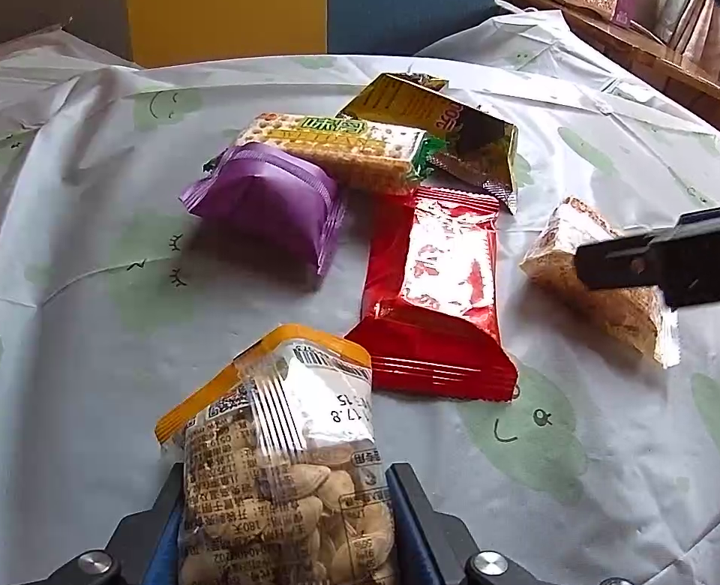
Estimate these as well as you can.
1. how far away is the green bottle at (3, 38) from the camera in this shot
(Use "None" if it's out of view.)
None
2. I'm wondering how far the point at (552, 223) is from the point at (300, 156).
approx. 122 millimetres
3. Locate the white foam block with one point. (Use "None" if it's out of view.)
None
